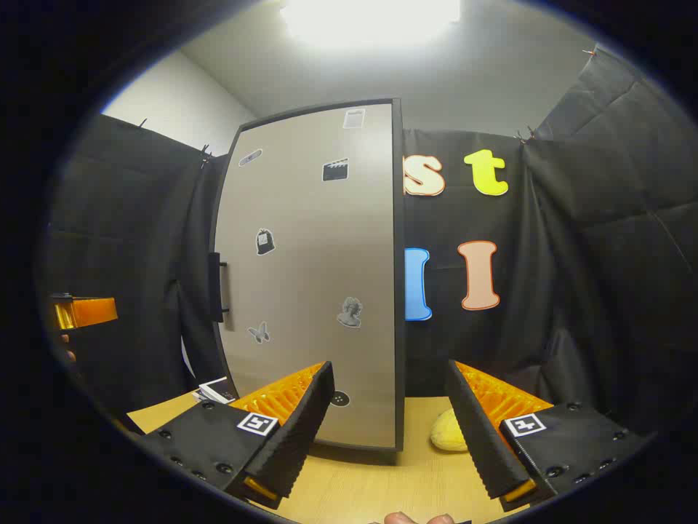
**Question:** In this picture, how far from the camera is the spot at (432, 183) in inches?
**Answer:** I'd say 39 inches.

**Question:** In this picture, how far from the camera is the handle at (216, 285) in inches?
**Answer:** I'd say 15 inches.

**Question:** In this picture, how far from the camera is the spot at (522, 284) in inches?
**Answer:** I'd say 30 inches.

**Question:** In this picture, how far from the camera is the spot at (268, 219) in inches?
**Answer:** I'd say 15 inches.

